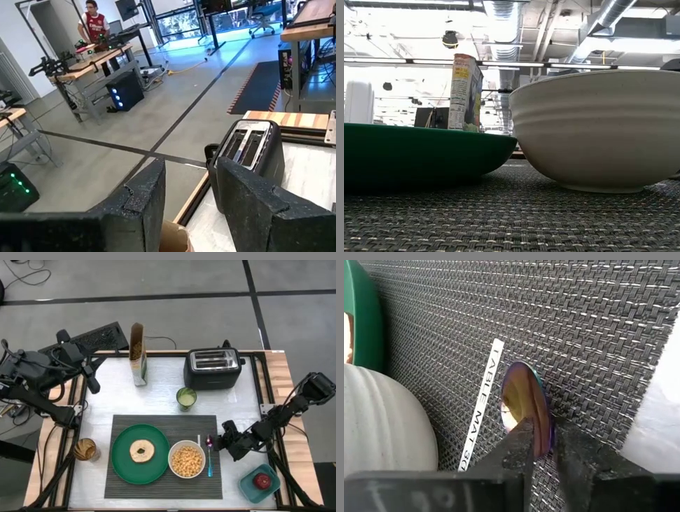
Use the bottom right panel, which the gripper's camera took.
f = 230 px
* **viewer distance to the spoon located at [527, 404]:** 0.108 m
* **lens-to-spot at pixel [431, 498] distance:** 0.035 m
* **farther object (the spot at pixel [538, 365] | the spot at pixel [653, 299]):** the spot at pixel [538, 365]
* **3D distance between the spoon located at [527, 404] and the spot at pixel [480, 287]:** 0.101 m
* **depth of the spot at pixel [546, 323]:** 0.122 m
* **camera-to-spot at pixel [480, 287] distance:** 0.163 m
